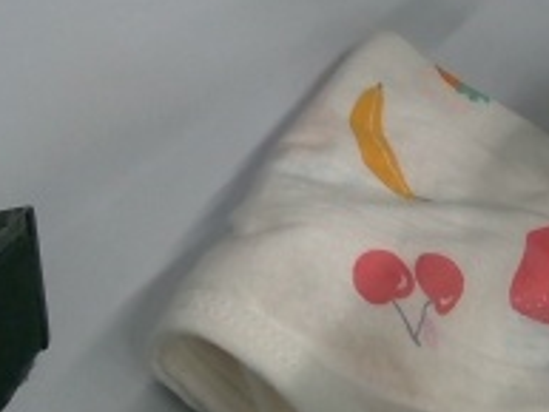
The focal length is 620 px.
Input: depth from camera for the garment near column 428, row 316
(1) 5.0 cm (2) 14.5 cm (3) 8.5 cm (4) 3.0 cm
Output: (2) 14.5 cm
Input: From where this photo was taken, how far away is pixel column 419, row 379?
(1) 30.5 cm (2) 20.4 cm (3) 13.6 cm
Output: (3) 13.6 cm
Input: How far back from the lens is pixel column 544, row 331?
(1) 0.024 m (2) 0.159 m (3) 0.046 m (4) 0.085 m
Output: (2) 0.159 m
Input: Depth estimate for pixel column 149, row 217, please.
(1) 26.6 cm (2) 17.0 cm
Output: (2) 17.0 cm
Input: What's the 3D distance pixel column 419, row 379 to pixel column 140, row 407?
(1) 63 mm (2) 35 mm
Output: (1) 63 mm
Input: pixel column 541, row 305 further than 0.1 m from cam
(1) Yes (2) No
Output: (1) Yes
